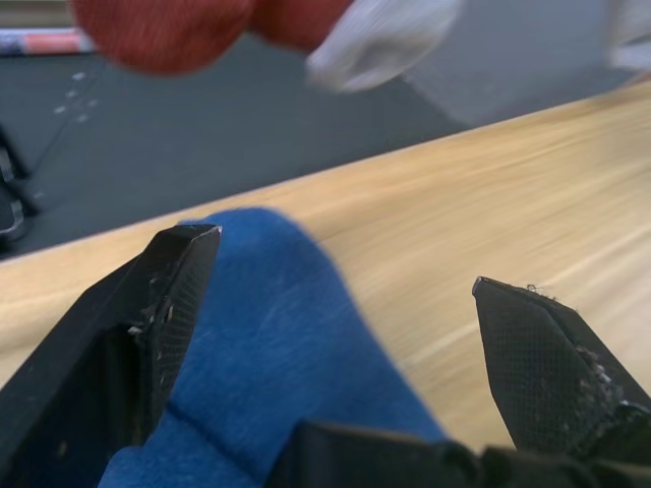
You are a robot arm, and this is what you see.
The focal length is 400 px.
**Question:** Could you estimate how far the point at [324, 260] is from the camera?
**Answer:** 18.7 cm

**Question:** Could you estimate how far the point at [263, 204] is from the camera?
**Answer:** 20.7 cm

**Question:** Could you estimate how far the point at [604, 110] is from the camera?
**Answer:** 27.7 cm

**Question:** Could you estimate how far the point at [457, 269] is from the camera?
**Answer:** 21.1 cm

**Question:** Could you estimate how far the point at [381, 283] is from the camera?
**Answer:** 19.9 cm

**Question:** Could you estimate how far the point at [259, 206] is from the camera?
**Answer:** 20.7 cm

